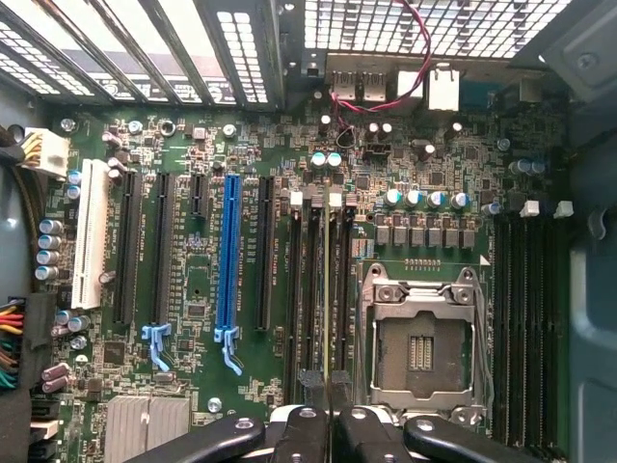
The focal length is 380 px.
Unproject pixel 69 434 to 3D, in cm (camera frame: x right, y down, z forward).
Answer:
(-14.1, 11.8, 22.2)

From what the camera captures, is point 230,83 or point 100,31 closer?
point 100,31

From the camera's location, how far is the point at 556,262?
23.2cm

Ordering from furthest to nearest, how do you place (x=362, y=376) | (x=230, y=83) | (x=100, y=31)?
(x=362, y=376)
(x=230, y=83)
(x=100, y=31)

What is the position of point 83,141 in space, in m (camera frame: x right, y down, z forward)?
(-0.140, -0.059, 0.235)

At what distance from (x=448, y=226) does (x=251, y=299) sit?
0.424 feet

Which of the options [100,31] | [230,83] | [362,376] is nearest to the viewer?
[100,31]

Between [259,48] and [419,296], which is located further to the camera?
[419,296]

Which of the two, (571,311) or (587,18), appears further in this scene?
(571,311)

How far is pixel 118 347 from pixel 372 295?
0.511ft

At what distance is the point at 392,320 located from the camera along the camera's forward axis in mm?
226

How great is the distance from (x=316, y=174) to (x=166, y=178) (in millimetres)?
90

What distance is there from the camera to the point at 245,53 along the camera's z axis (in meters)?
0.17

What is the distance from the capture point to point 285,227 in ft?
0.77

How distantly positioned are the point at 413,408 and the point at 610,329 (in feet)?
0.38

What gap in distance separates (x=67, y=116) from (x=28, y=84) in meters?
0.03

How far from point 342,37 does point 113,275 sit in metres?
0.18

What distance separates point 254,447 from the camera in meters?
0.08

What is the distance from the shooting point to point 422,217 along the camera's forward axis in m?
0.23

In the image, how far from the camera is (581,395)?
0.721 ft

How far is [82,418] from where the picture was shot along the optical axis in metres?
0.22

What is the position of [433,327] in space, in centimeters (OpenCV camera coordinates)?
(7.5, 5.5, 22.7)

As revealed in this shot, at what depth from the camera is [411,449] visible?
84mm
